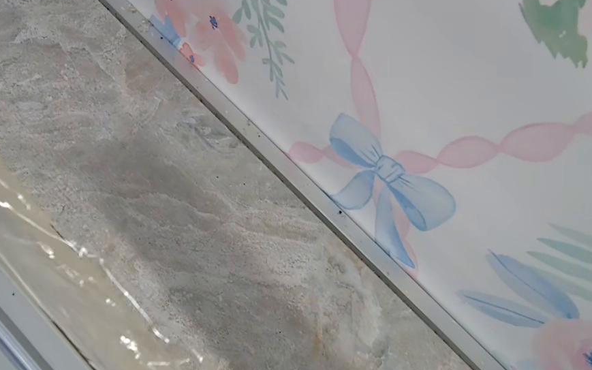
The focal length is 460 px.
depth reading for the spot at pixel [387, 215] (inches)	20
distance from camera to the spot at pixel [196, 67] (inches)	23
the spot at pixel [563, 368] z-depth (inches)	18
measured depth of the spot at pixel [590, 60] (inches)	13
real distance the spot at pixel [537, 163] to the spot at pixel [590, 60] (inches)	3
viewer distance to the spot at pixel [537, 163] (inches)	15
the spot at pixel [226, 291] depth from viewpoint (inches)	17
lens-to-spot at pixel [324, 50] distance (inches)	18
